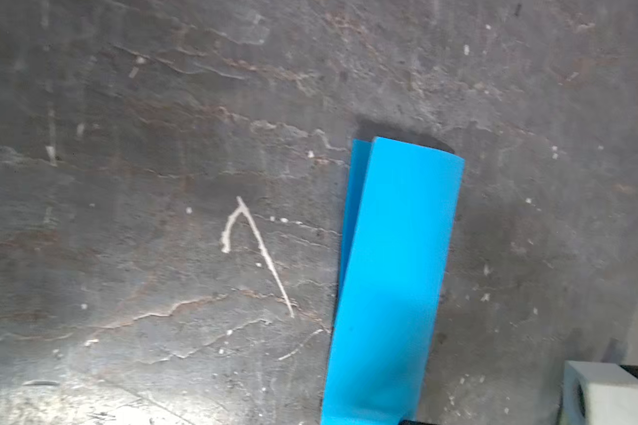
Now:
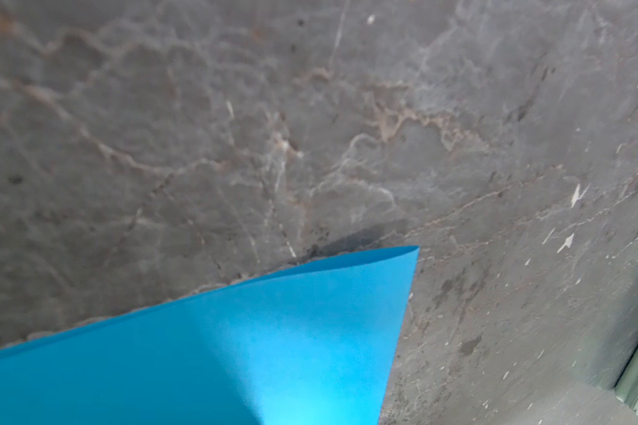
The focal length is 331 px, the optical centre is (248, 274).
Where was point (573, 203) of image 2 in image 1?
[486, 274]
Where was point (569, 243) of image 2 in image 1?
[487, 298]
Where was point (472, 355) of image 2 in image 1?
[443, 346]
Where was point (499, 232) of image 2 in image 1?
[453, 271]
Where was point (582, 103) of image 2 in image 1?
[482, 224]
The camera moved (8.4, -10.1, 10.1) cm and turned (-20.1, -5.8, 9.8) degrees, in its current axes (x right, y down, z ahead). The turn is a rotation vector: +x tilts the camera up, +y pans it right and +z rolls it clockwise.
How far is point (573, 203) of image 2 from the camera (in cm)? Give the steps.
Match in image 1: (486, 274)
Lens distortion: small
Corrected for the turn = (486, 274) rotated by (20.1, 5.8, -9.8) degrees = (552, 94)
Disparity in y = 94 - 203 = -109 px
Pixels from centre = 94 - 274 = -180 px
Depth = (focal length * move down - pixels from centre * move ahead) / disparity = (331 * (-10.1) - (-180) * 10.1) / (-109) = (-3343.1 - (-1818)) / (-109) = -1525.1 / (-109) = 14.0 cm
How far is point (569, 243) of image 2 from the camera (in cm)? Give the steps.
Match in image 1: (487, 298)
Lens distortion: small
Corrected for the turn = (487, 298) rotated by (20.1, 5.8, -9.8) degrees = (550, 125)
Disparity in y = 125 - 243 = -118 px
Pixels from centre = 125 - 274 = -149 px
Depth = (focal length * move down - pixels from centre * move ahead) / disparity = (331 * (-10.1) - (-149) * 10.1) / (-118) = (-3343.1 - (-1504.9)) / (-118) = -1838.2 / (-118) = 15.6 cm
